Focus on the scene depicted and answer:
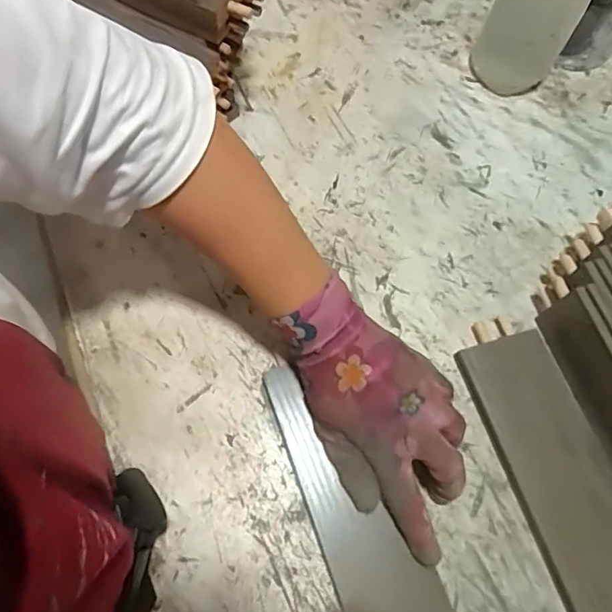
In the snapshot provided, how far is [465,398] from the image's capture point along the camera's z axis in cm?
41.2

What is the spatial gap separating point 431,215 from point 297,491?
0.261m

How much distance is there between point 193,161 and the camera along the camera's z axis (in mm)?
277

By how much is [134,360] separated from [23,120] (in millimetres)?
232

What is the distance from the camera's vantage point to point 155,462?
37.9 cm

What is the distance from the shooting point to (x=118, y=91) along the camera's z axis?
24.6cm

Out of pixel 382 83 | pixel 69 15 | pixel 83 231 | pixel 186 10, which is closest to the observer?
pixel 69 15

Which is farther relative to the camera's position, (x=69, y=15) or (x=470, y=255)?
(x=470, y=255)

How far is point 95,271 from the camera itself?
43.7cm

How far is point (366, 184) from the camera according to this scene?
47.9 cm

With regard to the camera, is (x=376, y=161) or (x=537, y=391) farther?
(x=376, y=161)

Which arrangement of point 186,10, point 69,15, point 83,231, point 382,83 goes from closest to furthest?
point 69,15
point 186,10
point 83,231
point 382,83

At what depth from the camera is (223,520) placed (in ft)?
1.211

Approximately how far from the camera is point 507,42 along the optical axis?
47.7cm

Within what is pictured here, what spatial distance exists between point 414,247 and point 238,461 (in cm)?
23.1

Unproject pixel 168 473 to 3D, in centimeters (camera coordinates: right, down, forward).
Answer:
(-10.1, 12.1, 37.7)

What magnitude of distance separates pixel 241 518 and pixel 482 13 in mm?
559

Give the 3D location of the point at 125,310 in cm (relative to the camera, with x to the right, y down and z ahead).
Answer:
(-15.1, 0.3, 42.1)

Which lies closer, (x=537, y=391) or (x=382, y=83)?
(x=537, y=391)

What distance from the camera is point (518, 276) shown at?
45.4 cm

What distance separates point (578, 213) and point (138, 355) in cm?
40.2

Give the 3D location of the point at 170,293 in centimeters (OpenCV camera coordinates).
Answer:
(-11.6, -1.1, 43.1)

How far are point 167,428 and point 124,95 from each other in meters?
0.243
